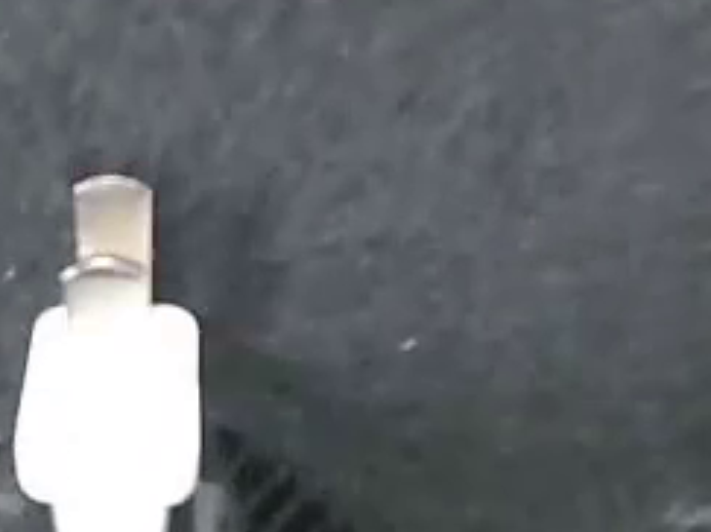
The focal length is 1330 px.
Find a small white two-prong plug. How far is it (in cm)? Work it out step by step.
Pixel: (112, 410)
Endpoints: (16, 448), (200, 448)
Size in pixels = 200 - 16 = 184 px
Actual size ≈ 1.6 cm
Depth = focal length × actual size / size in pixels = 1330 × 1.6 / 184 = 11.6 cm
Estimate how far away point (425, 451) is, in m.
0.123
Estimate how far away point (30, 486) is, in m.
0.114
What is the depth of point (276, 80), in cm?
10.9
